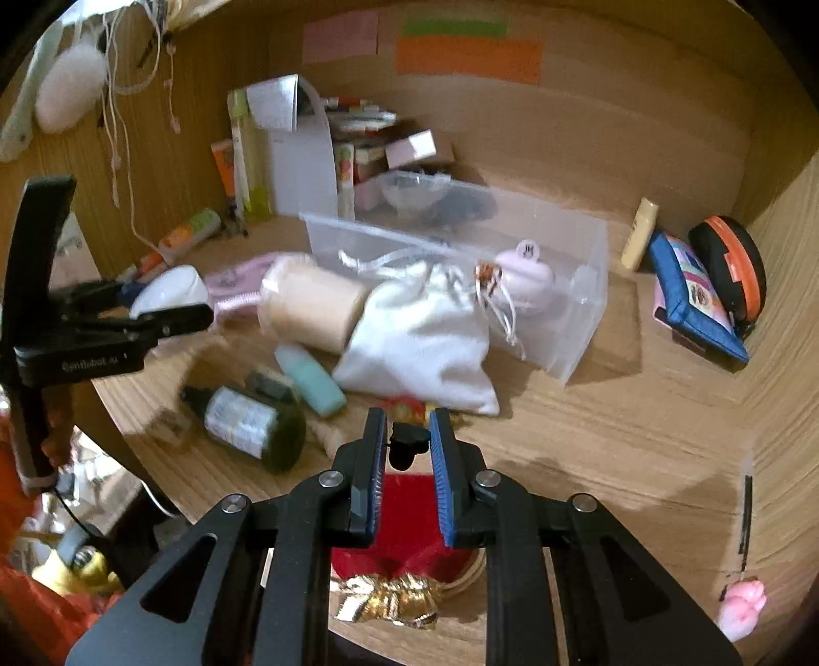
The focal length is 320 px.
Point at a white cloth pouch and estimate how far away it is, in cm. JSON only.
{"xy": [419, 340], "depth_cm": 17.5}
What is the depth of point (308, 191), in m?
0.402
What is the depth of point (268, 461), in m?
0.143
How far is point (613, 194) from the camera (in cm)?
32.6
